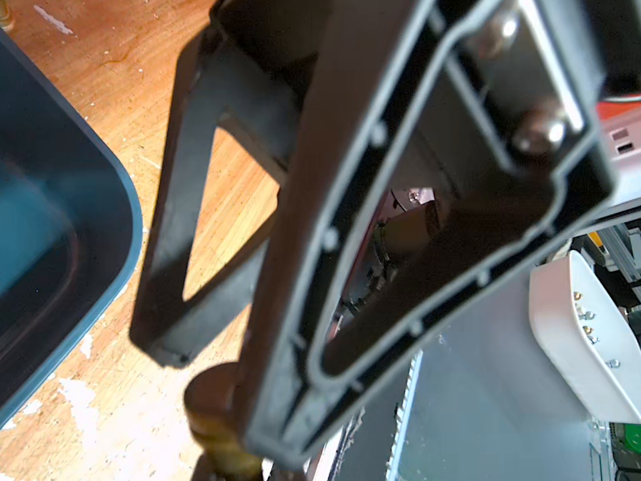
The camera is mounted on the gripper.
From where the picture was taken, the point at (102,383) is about twenty-three centimetres away.
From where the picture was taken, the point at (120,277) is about nineteen centimetres away.
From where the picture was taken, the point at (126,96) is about thirty centimetres away.
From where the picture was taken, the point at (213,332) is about twelve centimetres away.
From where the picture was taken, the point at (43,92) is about nineteen centimetres away.
